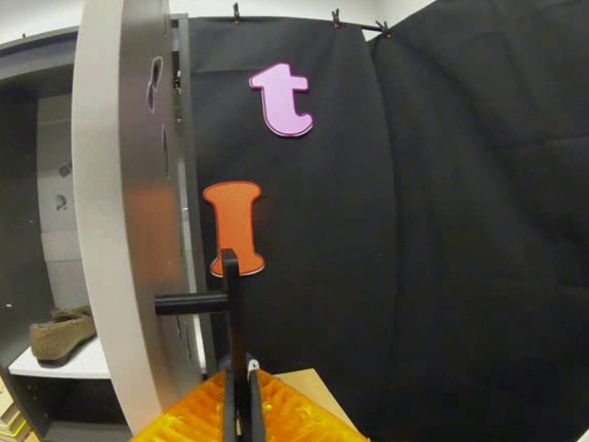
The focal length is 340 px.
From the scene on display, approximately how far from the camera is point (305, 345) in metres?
1.029

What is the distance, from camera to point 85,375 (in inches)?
15.20

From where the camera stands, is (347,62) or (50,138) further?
(347,62)

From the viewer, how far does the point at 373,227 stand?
3.519 ft

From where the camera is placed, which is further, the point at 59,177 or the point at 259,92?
the point at 259,92

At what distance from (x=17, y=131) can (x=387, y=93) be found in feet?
3.723

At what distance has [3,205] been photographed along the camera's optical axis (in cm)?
43.9

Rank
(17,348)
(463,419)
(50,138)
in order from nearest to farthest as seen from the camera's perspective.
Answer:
1. (17,348)
2. (50,138)
3. (463,419)

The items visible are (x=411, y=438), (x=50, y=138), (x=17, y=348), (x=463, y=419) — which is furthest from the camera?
(x=411, y=438)

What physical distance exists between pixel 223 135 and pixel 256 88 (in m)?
0.216

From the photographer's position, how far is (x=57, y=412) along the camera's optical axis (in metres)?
0.468

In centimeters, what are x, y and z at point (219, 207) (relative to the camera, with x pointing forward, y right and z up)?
(94.3, -21.2, 4.5)

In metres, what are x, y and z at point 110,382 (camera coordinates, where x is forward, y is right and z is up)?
(0.627, -0.426, -0.446)

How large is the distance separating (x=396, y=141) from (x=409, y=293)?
606 mm

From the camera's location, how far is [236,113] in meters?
0.984

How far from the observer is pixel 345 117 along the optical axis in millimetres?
1056

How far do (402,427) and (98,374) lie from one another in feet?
3.976

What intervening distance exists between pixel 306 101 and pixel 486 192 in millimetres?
645

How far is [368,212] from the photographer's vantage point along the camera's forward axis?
106.9 cm

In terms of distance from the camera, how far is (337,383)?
1072 millimetres

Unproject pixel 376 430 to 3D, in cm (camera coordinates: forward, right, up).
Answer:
(116.8, 40.9, -102.8)

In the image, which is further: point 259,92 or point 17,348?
point 259,92

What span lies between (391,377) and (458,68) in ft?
4.176
